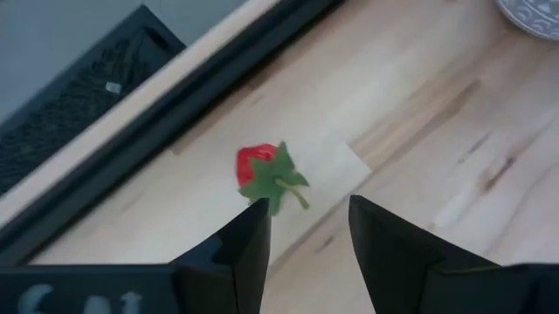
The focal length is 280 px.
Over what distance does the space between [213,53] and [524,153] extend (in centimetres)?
19.4

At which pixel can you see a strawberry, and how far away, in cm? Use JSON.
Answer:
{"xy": [260, 167], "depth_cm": 16.2}

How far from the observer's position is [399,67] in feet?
0.586

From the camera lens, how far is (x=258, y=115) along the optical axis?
0.178 m

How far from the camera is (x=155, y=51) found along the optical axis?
0.684 feet

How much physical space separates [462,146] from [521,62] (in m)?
0.068

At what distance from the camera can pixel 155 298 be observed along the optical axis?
36mm

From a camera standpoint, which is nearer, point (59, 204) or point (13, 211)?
point (59, 204)

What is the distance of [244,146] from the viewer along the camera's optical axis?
0.572 feet

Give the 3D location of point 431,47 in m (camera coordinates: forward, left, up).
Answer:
(0.180, -0.095, 0.072)

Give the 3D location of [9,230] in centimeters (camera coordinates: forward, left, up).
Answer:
(15.7, 15.3, -4.0)

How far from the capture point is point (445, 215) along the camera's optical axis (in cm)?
16.3

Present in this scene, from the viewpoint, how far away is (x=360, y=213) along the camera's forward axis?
9.2 cm

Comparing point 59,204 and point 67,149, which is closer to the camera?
point 59,204

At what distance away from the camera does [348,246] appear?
0.163 m

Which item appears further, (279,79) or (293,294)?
(279,79)

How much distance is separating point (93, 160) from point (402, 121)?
0.184 meters

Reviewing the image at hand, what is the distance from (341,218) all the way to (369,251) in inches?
3.17
